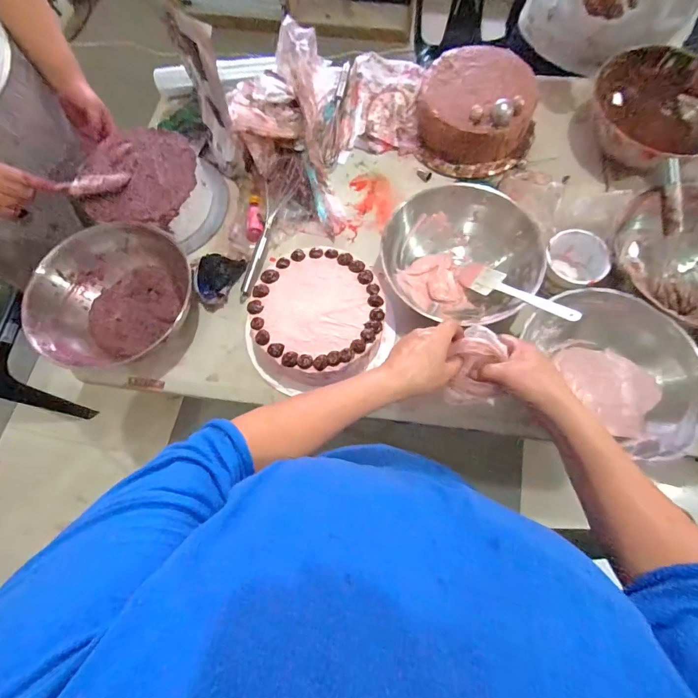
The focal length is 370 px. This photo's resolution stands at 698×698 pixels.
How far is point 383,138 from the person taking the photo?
28.33 inches

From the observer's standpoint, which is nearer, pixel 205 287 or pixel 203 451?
pixel 203 451

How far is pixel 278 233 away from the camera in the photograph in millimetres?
683

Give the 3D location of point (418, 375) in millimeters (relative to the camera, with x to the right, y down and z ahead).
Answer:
(74, 28, 395)

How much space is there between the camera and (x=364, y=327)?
0.53 m

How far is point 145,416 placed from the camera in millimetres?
1265

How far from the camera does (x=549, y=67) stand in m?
0.82

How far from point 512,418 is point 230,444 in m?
0.42

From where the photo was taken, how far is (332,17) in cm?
178.1

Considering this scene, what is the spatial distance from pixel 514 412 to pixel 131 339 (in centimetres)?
61.2

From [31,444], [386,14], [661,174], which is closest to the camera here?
[661,174]

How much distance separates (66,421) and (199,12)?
77.95 inches

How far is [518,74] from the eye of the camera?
0.66m

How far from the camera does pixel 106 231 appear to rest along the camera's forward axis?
604mm

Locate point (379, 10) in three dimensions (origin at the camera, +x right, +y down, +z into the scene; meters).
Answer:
(0.141, -1.577, 1.728)

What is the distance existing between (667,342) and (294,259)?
0.53 m

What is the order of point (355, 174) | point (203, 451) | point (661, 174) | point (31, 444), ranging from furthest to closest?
point (31, 444) > point (355, 174) > point (661, 174) > point (203, 451)

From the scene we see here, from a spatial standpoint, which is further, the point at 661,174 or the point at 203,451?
the point at 661,174

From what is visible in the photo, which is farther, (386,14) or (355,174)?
(386,14)

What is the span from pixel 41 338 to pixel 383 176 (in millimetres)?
628

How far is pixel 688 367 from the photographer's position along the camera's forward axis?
0.49 m

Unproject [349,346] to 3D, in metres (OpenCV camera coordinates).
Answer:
(0.001, -0.004, 0.525)

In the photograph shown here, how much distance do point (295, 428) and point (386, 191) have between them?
539 mm
